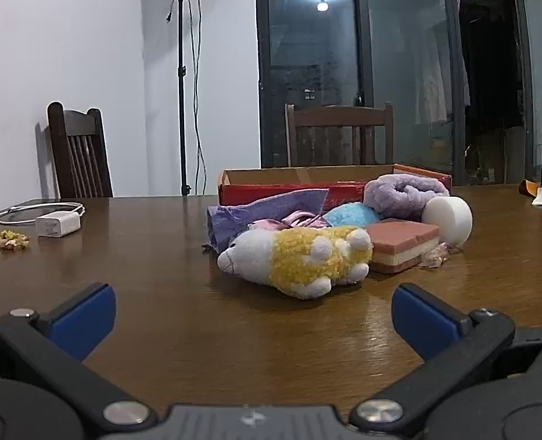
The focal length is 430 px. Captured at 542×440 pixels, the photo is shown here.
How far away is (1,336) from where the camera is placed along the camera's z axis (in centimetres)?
8.1

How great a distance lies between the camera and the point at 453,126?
2385 mm

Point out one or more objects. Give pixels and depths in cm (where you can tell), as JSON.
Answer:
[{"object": "pink layered sponge", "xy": [404, 246], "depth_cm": 42.1}, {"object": "rolled purple towel", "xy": [404, 191], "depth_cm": 51.2}, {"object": "white foam cylinder", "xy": [448, 219], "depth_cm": 47.1}, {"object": "white charger", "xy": [57, 226], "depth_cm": 58.0}, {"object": "red cardboard box", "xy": [286, 184]}]

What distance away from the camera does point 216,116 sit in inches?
86.31

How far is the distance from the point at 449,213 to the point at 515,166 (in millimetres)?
2736

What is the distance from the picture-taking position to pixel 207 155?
2226 millimetres

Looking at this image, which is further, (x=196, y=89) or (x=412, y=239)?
(x=196, y=89)

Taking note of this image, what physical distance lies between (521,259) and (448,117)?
86.99 inches

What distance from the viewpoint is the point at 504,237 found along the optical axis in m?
0.525

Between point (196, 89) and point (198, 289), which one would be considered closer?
point (198, 289)

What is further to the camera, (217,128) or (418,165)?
(418,165)

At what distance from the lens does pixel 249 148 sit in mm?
2241

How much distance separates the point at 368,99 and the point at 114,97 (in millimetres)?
1363

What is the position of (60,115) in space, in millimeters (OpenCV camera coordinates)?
(-525, -252, 968)

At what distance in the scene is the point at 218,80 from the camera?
2.156 m

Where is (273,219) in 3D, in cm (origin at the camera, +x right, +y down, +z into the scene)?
(0.3, 0.0, 50.5)

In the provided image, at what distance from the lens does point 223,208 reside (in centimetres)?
49.5

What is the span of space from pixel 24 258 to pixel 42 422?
1.678 ft
